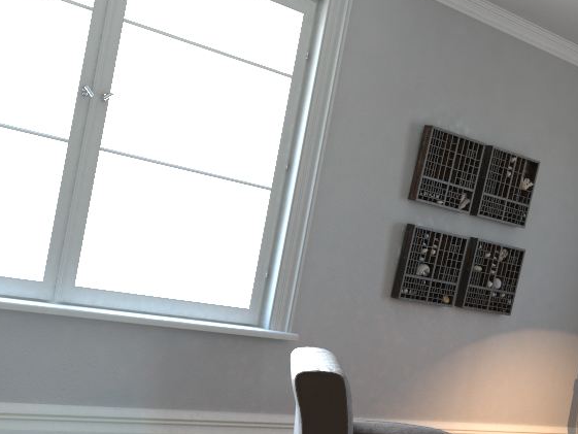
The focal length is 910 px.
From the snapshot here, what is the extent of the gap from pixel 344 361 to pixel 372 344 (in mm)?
213

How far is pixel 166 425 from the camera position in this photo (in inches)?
163

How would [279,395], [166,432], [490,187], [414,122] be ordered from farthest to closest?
1. [490,187]
2. [414,122]
3. [279,395]
4. [166,432]

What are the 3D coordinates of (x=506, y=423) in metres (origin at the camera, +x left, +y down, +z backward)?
(-1.36, 1.30, -5.86)

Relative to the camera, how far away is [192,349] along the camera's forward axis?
422 centimetres

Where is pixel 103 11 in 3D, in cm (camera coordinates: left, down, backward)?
(78, -86, -381)

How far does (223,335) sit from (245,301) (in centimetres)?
36

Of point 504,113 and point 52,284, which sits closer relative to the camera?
point 52,284

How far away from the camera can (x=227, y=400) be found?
4.38 m

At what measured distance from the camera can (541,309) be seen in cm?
599

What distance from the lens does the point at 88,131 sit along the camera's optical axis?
12.5ft

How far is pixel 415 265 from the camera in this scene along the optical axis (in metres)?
5.07

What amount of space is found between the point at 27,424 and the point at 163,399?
2.25 feet

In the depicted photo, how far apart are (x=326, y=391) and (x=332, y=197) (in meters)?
1.72

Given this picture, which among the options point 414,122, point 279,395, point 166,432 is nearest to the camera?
point 166,432

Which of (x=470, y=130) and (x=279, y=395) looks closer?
(x=279, y=395)

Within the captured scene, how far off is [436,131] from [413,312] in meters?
1.01

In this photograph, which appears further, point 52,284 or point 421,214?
point 421,214

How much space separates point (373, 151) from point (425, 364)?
131 cm

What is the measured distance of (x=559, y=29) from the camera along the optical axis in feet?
18.2

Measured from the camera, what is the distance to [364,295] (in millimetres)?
4927

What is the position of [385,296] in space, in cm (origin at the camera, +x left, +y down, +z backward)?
(-52, 43, -504)

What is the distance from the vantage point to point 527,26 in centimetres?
552
